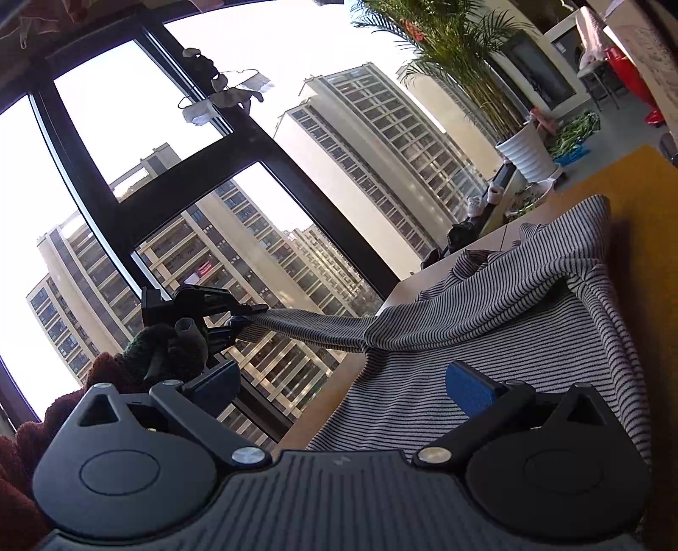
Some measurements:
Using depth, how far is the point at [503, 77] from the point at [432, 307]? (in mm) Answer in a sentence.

The point at [503, 77] and the point at [432, 307] sit about 3822 mm from each other.

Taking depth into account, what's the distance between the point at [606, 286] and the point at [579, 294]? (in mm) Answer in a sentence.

The estimated distance from the point at [579, 294] to the point at [606, 286] is 24 mm.

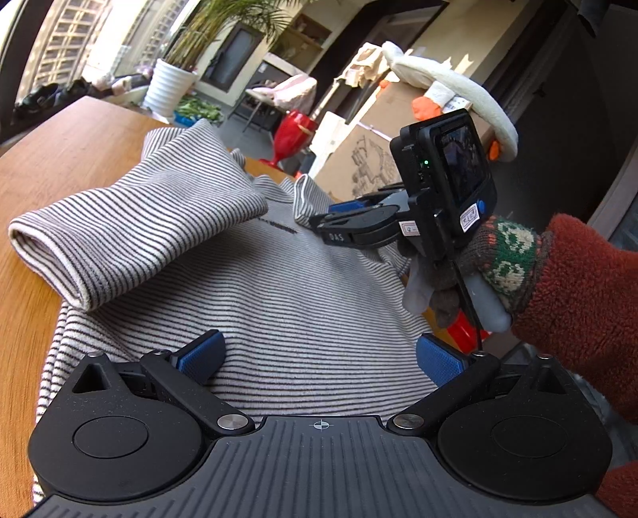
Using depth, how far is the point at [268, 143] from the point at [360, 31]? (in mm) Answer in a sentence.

The point at [268, 143] and the point at [360, 31] sit about 2192 mm from each other.

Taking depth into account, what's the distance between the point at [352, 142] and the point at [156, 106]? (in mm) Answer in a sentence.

The estimated distance from the point at [156, 106] to the point at [352, 142] is 1434 mm.

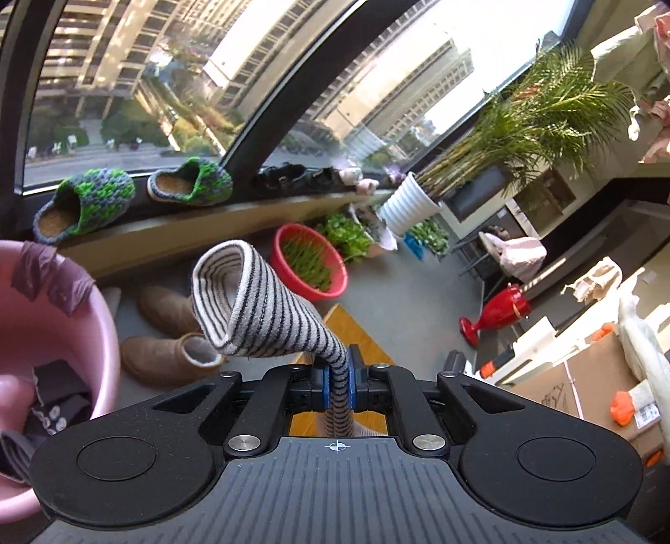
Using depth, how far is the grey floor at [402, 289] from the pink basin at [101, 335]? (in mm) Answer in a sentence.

The grey floor at [402, 289] and the pink basin at [101, 335] sit about 1691 mm from each other.

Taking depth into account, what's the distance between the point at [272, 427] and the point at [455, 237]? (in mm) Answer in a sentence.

The estimated distance from the point at [455, 237] to the point at [272, 427] is 3860 mm.

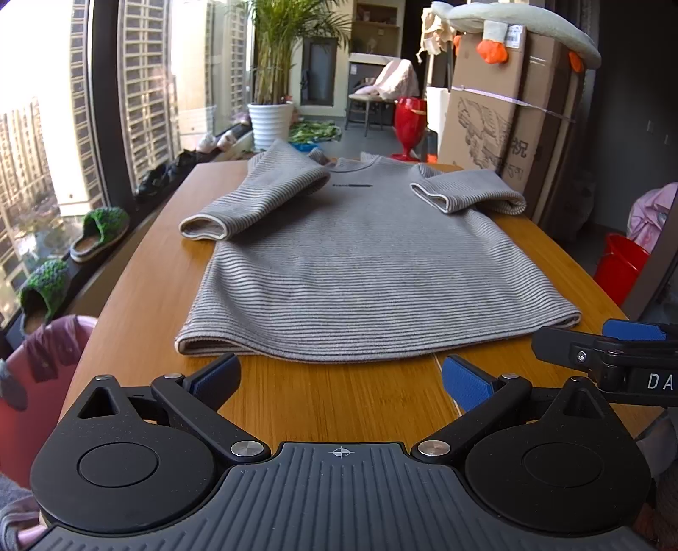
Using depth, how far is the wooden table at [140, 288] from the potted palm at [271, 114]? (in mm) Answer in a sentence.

The wooden table at [140, 288] and the potted palm at [271, 114] sit about 1965 mm from each other.

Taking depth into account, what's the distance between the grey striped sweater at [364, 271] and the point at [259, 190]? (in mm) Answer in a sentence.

The estimated distance from the point at [259, 190] to the grey striped sweater at [364, 271] is 149 mm.

